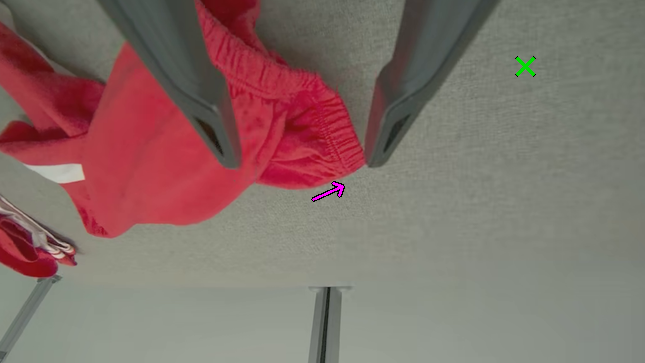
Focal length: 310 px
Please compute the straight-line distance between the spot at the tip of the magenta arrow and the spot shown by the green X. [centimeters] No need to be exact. 15 cm
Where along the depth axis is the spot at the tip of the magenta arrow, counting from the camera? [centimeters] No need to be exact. 26 cm
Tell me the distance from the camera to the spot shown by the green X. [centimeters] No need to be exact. 18 cm
